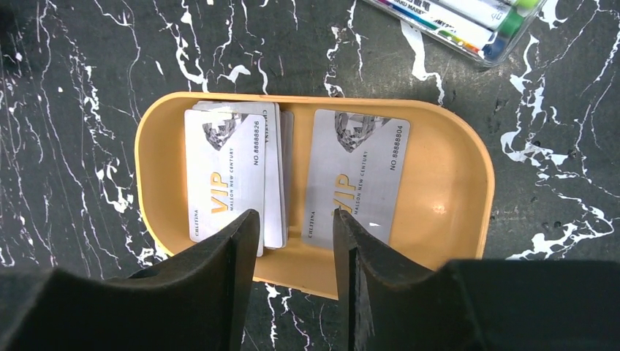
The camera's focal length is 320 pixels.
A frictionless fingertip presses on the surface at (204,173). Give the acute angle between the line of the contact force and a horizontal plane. Around 88°
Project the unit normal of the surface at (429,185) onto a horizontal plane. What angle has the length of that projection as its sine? Around 1°
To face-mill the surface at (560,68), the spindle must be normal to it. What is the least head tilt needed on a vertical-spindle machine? Around 0°
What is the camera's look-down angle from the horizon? Around 68°
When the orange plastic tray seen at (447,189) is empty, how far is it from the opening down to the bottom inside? Around 4 cm
